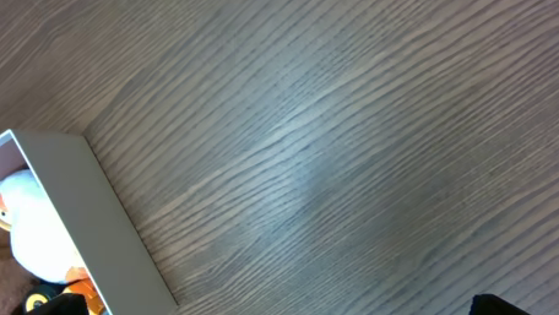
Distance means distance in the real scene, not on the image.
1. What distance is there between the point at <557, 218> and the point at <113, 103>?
40.3 centimetres
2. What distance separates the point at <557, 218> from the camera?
32.4 centimetres
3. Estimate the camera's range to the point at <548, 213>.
32.5 centimetres
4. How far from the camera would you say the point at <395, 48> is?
34.5 centimetres
